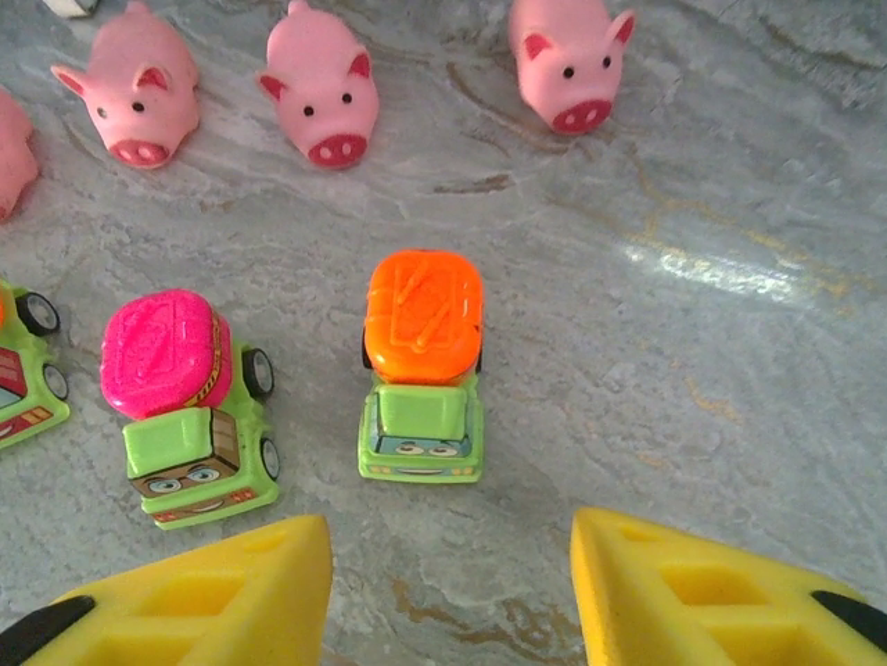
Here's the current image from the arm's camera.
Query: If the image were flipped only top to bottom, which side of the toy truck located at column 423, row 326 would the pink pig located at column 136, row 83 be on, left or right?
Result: left
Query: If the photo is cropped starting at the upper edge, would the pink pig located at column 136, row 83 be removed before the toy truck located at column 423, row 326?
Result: yes
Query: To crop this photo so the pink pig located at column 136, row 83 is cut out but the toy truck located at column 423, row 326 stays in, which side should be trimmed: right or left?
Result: left
